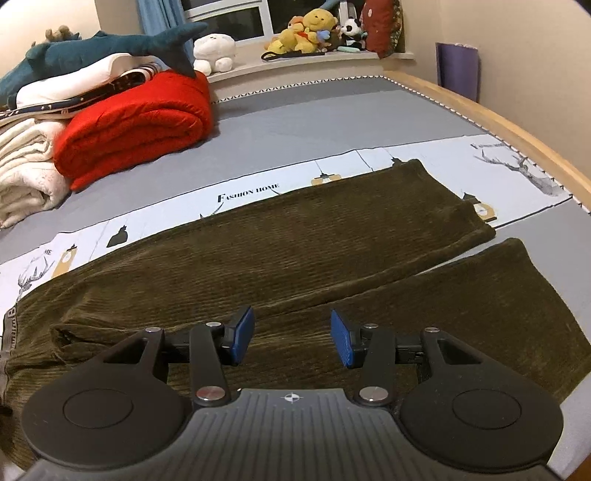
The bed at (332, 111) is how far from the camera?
About 32.0 inches from the camera.
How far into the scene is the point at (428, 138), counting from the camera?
23.6 inches or so.
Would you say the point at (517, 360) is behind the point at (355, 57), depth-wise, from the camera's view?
No.
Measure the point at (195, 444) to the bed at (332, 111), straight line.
About 36.3 inches.
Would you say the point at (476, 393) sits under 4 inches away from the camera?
Yes.
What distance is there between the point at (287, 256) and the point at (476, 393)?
Estimated: 13.0 inches.
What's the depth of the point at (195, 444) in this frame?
1.6 inches from the camera.
